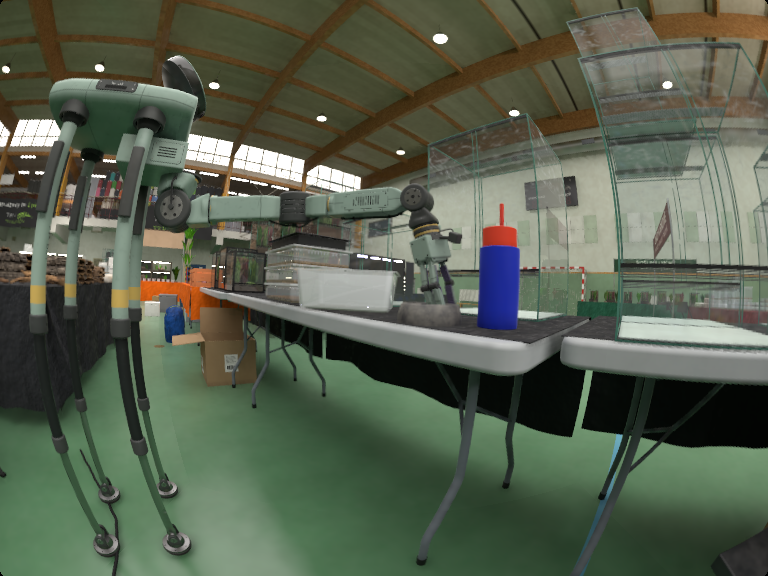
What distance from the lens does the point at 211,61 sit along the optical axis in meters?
7.493

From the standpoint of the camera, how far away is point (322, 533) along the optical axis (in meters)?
0.685

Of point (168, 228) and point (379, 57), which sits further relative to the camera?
point (379, 57)

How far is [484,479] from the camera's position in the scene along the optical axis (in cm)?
100.9

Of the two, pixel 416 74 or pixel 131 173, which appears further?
pixel 416 74

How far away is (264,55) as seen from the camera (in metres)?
7.857

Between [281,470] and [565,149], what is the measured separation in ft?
46.565

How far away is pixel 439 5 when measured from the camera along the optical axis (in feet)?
18.630

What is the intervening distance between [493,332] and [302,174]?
66.379ft

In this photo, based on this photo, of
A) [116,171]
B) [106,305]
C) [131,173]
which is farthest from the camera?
[116,171]

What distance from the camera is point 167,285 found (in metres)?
7.474

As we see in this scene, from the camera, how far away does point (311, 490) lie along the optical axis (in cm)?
91.8

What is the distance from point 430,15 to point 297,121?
30.481 ft

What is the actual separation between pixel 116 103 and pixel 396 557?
1.438 metres

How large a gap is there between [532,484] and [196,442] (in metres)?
1.583

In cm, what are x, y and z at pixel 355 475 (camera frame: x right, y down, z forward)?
(-12.3, 80.9, 105.7)

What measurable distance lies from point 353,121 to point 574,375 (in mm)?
15607

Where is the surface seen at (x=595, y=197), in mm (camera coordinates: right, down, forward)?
(9147, -3914, 9681)

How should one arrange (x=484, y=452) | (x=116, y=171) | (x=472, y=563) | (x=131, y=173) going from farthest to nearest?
1. (x=116, y=171)
2. (x=484, y=452)
3. (x=472, y=563)
4. (x=131, y=173)

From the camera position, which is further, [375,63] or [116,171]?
[116,171]

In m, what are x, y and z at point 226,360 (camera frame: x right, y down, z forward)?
(-1.218, 0.561, 1.951)

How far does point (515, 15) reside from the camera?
5444mm

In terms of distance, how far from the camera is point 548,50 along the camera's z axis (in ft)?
19.851
